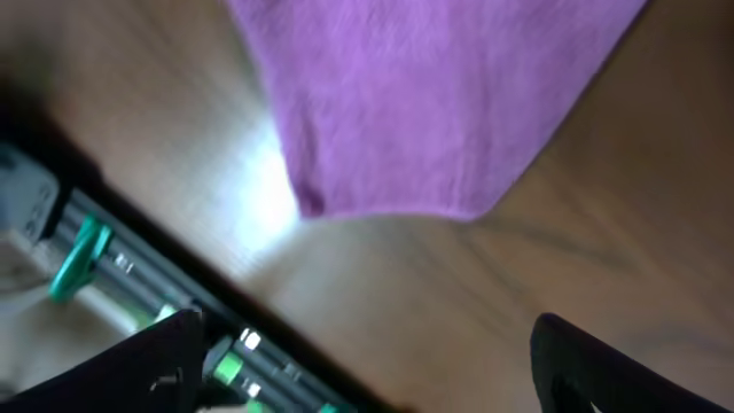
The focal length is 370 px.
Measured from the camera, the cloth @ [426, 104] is 9.0 in away.
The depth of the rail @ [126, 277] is 11.8 in.
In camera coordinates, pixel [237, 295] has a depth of 11.9 in.
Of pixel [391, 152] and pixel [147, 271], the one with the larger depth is pixel [147, 271].
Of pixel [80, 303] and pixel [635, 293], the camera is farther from pixel [80, 303].
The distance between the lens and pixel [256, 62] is 9.6 in.
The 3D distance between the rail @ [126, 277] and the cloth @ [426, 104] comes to 10.6 in.
